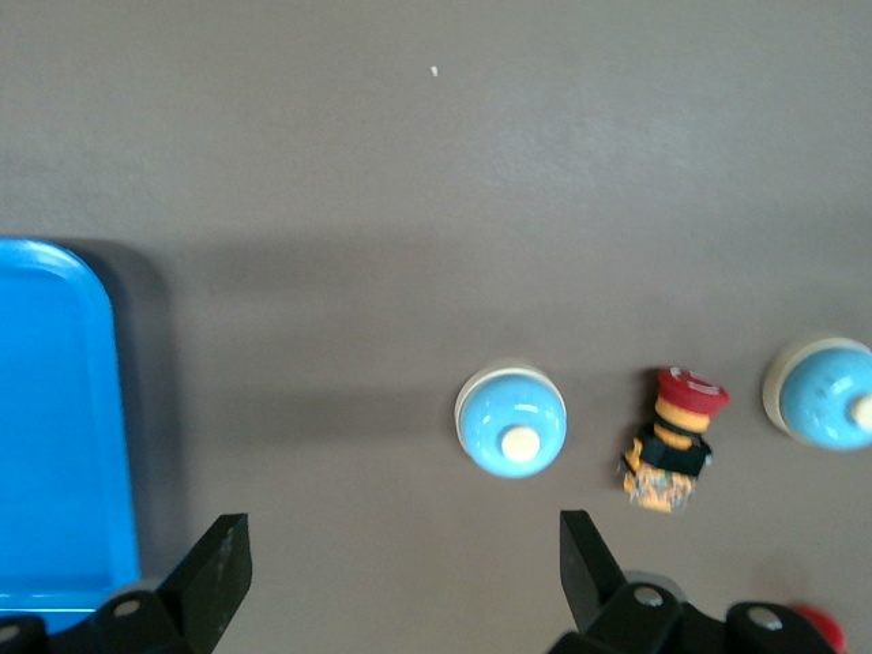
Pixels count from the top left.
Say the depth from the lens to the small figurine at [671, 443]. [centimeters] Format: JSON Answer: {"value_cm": 29.6}
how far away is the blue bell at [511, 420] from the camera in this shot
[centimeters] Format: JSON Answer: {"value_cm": 27.7}
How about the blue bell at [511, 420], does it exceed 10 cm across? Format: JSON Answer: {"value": false}
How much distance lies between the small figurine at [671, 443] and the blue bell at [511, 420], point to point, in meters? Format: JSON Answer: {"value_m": 0.096}
